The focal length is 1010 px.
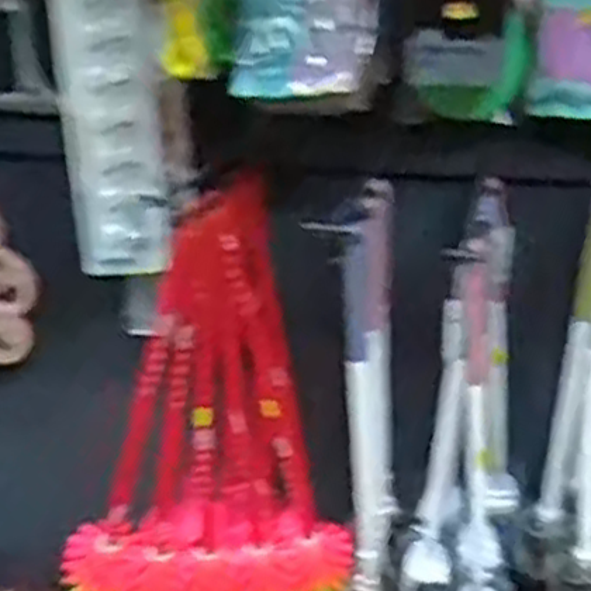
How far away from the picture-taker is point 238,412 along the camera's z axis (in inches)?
45.84

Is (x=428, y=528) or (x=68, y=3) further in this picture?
(x=428, y=528)

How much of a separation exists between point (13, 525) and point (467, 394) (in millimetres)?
845

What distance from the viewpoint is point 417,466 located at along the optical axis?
133.8 centimetres

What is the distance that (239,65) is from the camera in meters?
0.971

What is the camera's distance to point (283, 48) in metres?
0.954

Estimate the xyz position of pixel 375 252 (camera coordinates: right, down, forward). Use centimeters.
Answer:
(9.1, -4.9, 115.0)

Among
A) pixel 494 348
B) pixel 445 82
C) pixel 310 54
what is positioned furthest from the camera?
pixel 494 348

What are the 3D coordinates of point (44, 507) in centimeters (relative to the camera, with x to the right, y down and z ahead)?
(-38.8, 32.8, 157.6)

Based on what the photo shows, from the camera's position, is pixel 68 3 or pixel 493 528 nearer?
pixel 68 3

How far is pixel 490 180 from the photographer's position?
1143mm

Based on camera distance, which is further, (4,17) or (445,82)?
(4,17)

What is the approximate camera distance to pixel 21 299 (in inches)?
53.44

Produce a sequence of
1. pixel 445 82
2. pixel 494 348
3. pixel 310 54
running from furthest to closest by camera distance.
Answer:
pixel 494 348, pixel 445 82, pixel 310 54

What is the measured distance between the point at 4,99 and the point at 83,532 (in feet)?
1.782

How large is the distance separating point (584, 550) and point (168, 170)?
659 millimetres

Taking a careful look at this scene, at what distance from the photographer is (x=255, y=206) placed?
1247mm

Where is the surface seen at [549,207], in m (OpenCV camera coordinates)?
(0.289, -0.100, 1.141)

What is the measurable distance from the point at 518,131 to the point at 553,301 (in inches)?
10.40

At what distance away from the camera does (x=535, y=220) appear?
1.167 meters

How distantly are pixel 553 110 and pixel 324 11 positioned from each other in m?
0.265

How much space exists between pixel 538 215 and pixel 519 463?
324mm

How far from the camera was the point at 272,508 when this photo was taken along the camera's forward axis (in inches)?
49.44
